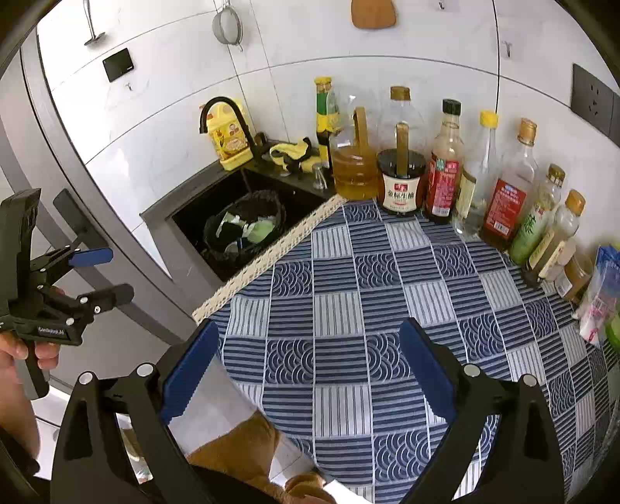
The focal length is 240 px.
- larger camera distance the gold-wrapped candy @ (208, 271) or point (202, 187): not found
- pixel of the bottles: (465, 175)
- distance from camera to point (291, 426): 0.256 metres
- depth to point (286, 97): 0.584 metres
